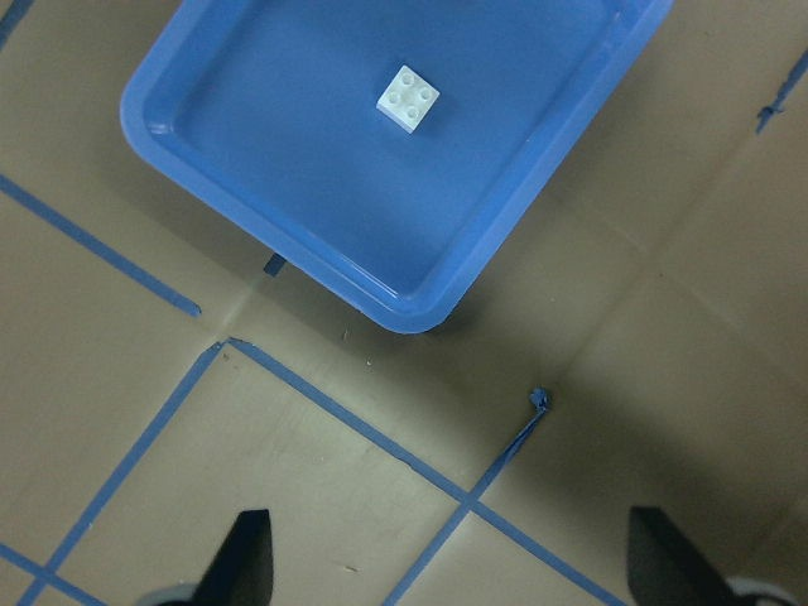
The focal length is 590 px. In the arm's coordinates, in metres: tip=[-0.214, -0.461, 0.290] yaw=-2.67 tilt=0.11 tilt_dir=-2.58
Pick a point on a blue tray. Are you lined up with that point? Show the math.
Blue tray: at (248, 104)
Where the gripper would land: (386, 339)
Offset right in the image ≈ -0.097 m
Offset up in the image ≈ 0.176 m
Image right, in the arm's axes = (cos(yaw), sin(yaw)) = (cos(-2.67), sin(-2.67)) = (-0.891, -0.454)
Image up, in the arm's axes = (-sin(yaw), cos(yaw)) = (0.454, -0.891)
Move = offset right × image right + offset up × image up = -0.097 × (-0.891, -0.454) + 0.176 × (0.454, -0.891) = (0.166, -0.113) m
New position = tip + move = (-0.214, -0.461) + (0.166, -0.113) = (-0.048, -0.574) m
Length of the move = √(0.166² + (-0.113)²) = 0.201 m
Lined up (within 0.02 m)? 0.201 ≥ 0.02, so no
